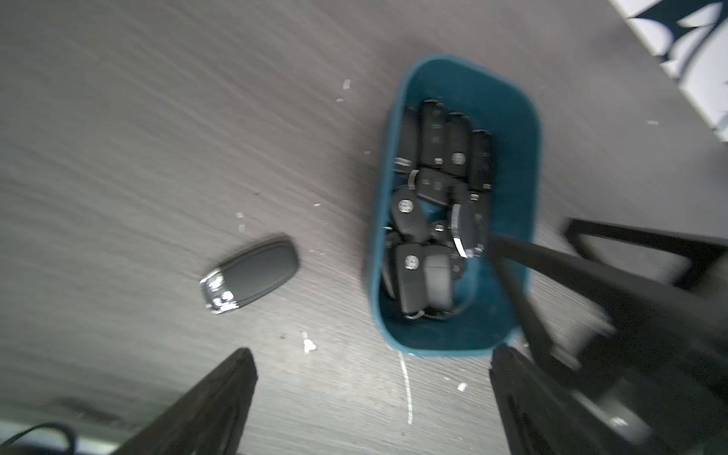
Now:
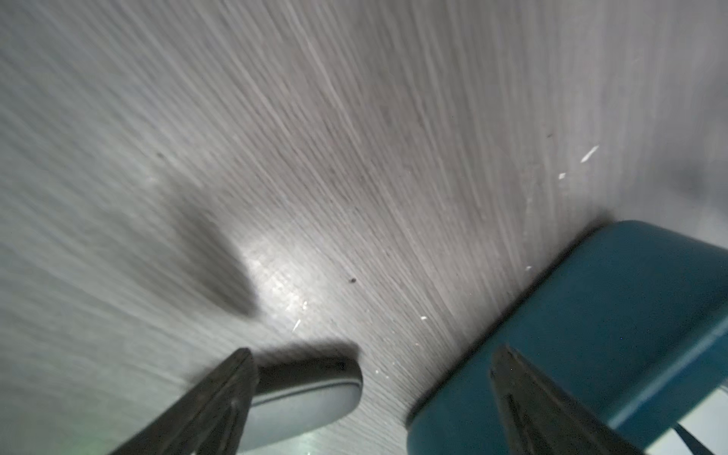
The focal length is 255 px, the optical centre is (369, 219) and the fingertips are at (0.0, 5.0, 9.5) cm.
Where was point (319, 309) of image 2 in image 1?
[249, 215]
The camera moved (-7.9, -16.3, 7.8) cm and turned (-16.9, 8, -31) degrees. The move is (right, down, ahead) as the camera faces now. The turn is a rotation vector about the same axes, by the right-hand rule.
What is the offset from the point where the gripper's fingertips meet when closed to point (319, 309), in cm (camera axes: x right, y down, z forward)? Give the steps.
In image 1: (249, 215)
Lens distortion: small
Without the rotation = (249, 215) rotated by (16.9, -8, 31) degrees = (235, 52)
Shift in y = 52 − 309 = -257 px
Pixels from centre = 52 − 219 = -167 px
Depth = (focal length × move down − pixels from centre × move ahead) / shift = (255 × (-16.3) − (-167) × 7.8) / (-257) = (-4156.5 − (-1302.6)) / (-257) = -2853.9 / (-257) = 11.1 cm
Right of the camera ≈ -2.2 cm
Down from the camera ≈ 3.7 cm
Offset = (right, down, depth) − fingertips = (-2.2, 3.7, 11.1) − (0.0, 5.0, 9.5) = (-2.2, -1.3, 1.6) cm
Would closing now pinch that exact spot? no
